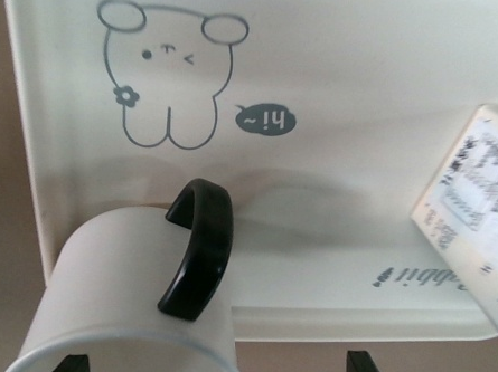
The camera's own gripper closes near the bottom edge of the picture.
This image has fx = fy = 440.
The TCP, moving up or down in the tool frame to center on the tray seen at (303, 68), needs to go 4.6 inches up.
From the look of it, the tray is 7.5 inches from the camera.
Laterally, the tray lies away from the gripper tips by 1.4 inches to the right.
